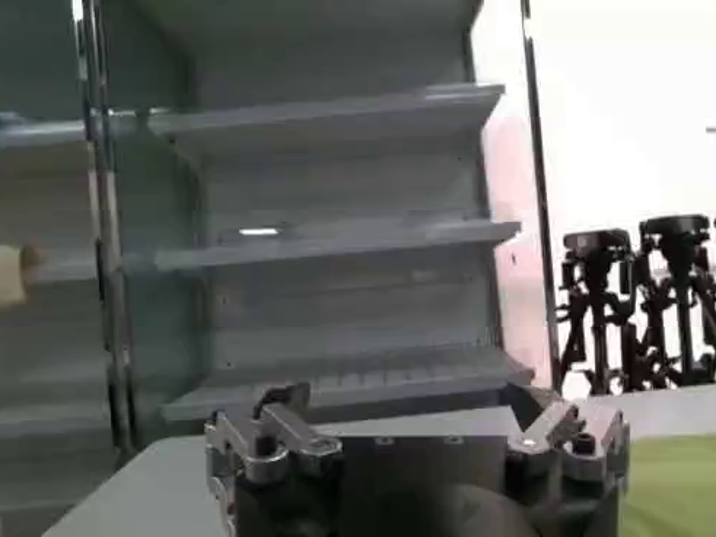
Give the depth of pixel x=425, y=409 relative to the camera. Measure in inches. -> About 56.4 inches.
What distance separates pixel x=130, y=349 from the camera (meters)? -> About 1.071 meters.
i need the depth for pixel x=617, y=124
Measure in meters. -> About 1.714 meters.
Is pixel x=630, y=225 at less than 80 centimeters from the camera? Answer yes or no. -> No.
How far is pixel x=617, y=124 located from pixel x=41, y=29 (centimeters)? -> About 195.4 centimeters.
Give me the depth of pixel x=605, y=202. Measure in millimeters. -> About 1708 millimeters.
